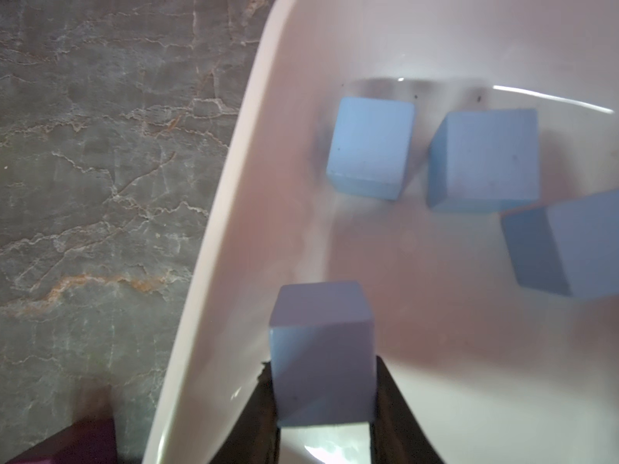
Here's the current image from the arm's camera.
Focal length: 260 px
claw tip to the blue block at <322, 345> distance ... 1.3 inches.
